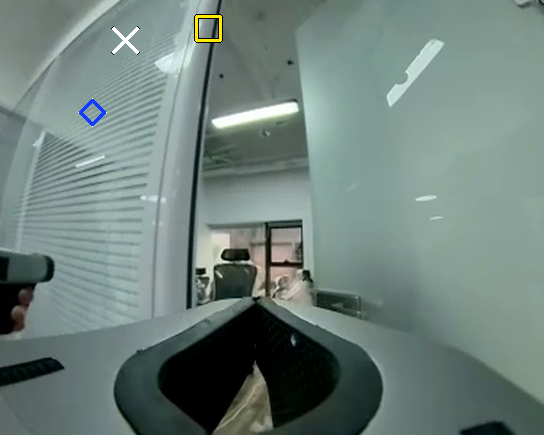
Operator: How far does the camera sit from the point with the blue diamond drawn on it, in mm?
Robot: Roughly 470mm.
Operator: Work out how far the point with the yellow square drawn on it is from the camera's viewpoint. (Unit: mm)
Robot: Roughly 385mm.
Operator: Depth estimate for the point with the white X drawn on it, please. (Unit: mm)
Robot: Roughly 495mm.
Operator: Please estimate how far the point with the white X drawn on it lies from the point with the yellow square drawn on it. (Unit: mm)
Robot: Roughly 391mm.
